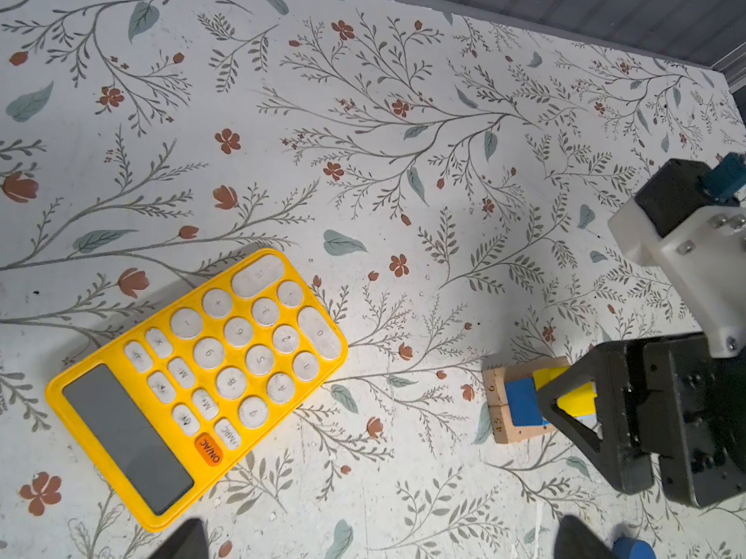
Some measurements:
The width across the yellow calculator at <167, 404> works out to 8.6 cm.
